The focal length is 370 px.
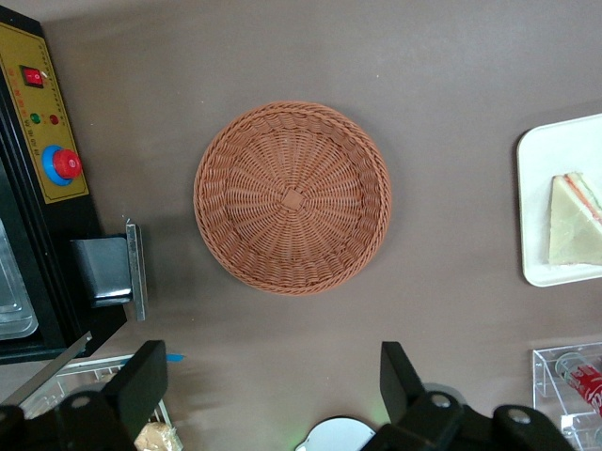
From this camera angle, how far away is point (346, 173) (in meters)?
0.56

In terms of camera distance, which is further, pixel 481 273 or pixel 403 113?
pixel 481 273

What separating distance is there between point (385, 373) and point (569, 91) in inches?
23.39

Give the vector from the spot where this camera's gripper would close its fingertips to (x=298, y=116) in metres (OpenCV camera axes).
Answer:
(0.005, -0.214, 0.352)

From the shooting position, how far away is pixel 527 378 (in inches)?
26.40

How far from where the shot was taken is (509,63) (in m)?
0.53

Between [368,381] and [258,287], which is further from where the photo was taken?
[368,381]

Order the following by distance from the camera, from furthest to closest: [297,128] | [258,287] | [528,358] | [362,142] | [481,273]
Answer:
1. [528,358]
2. [481,273]
3. [258,287]
4. [297,128]
5. [362,142]

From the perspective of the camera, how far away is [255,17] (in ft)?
1.72

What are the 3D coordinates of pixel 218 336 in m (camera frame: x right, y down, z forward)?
(-0.157, 0.197, 0.674)

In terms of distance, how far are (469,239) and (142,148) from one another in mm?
553

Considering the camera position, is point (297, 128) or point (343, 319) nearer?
point (297, 128)

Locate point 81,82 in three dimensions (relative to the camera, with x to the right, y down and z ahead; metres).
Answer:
(-0.341, -0.228, 0.556)

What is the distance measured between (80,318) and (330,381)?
0.44 m

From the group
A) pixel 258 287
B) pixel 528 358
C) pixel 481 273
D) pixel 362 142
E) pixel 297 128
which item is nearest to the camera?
pixel 362 142

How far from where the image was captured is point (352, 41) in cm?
52.7

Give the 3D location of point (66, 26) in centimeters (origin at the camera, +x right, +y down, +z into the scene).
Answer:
(-35.0, -30.1, 53.6)

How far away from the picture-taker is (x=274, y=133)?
552 mm

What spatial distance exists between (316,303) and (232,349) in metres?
0.18

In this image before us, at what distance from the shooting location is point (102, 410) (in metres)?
0.10

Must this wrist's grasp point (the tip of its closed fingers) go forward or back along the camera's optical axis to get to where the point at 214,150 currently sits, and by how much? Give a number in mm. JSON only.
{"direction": "forward", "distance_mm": 361}

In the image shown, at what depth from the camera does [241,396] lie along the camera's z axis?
709 mm

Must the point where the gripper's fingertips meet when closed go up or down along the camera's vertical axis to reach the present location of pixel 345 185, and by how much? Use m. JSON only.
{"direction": "up", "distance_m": 0.122}

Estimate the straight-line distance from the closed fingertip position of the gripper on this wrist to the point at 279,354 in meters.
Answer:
0.55

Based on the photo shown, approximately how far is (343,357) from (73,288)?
0.46 m

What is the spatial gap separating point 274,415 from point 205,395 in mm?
141

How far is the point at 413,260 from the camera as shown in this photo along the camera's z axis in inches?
24.29
